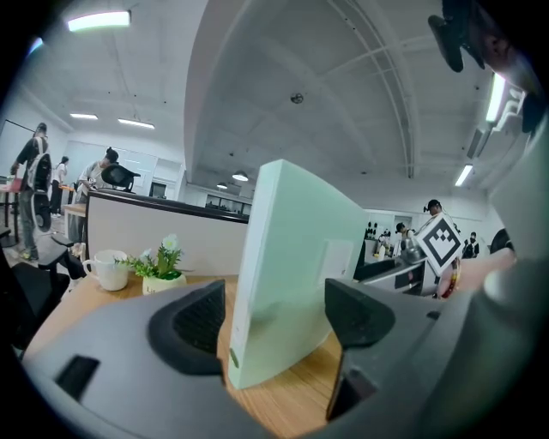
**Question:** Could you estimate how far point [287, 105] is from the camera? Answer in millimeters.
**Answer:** Maybe 2267 mm.

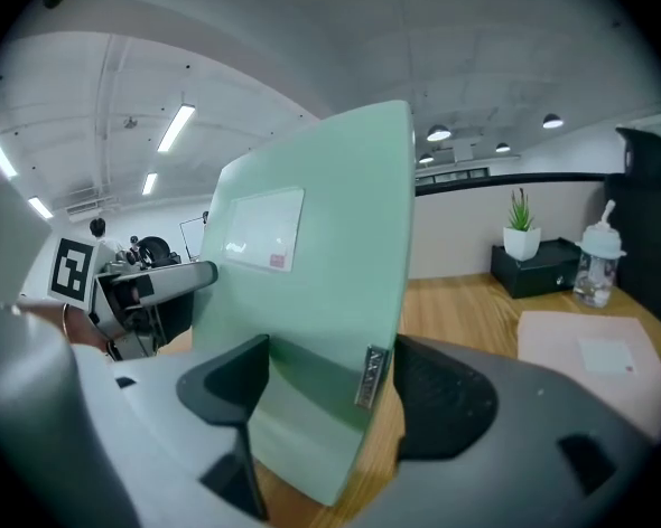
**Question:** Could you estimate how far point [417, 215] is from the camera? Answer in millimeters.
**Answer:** Maybe 409 mm.

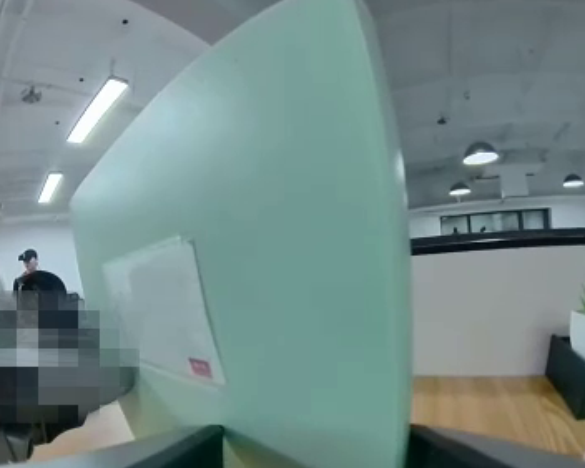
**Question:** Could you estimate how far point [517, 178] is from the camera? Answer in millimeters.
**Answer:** Maybe 4364 mm.

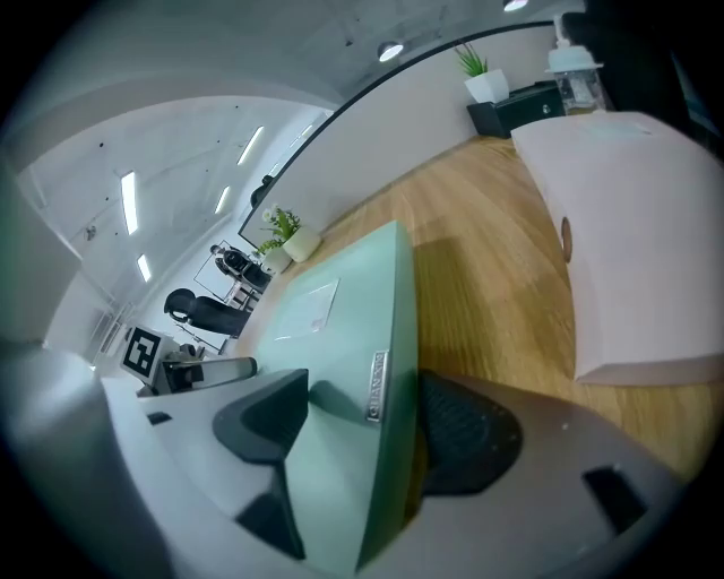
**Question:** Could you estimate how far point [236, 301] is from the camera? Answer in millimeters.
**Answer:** Maybe 2884 mm.

